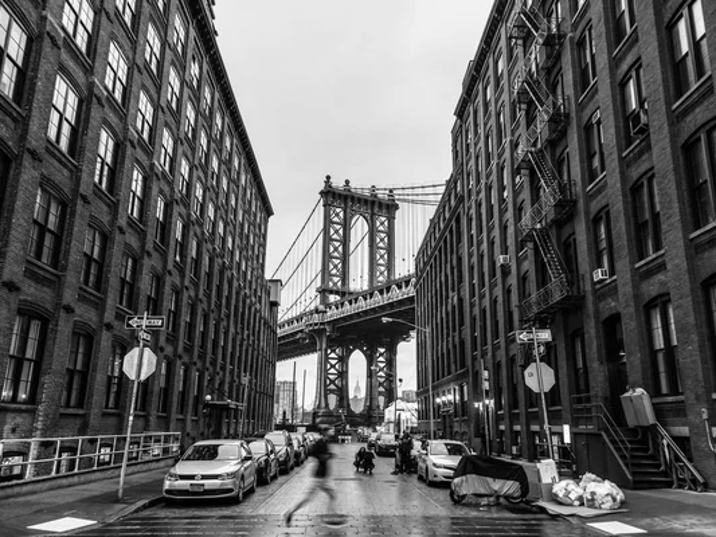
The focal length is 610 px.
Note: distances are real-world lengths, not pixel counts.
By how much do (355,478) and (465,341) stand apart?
847 inches

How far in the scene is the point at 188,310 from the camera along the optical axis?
34.7m

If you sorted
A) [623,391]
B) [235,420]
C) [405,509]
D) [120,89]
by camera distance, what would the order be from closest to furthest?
[405,509]
[623,391]
[120,89]
[235,420]

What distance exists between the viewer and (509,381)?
31.8 meters

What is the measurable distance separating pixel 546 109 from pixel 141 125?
17.4 meters

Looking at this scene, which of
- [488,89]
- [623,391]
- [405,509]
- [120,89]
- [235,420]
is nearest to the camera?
[405,509]

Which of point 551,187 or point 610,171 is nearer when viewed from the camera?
point 610,171

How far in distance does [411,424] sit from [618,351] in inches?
2341

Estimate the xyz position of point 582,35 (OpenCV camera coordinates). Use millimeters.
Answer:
(8813, -9155, 23889)

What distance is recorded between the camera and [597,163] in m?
22.3

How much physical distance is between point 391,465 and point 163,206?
59.1 ft

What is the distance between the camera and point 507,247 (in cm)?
3324

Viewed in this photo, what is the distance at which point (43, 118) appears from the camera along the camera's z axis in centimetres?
1779

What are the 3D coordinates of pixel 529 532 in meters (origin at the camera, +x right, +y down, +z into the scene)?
(3.05, 4.69, 10.80)

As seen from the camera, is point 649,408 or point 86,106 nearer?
point 649,408

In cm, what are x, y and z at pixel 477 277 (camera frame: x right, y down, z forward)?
(765, 56, 3896)

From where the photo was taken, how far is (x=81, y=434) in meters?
20.7

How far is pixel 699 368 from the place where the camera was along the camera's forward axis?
596 inches

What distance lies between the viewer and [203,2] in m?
35.5

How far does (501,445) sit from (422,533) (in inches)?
959

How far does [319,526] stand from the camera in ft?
36.9

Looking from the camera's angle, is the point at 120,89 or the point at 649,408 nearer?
the point at 649,408

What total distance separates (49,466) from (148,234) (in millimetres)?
11286
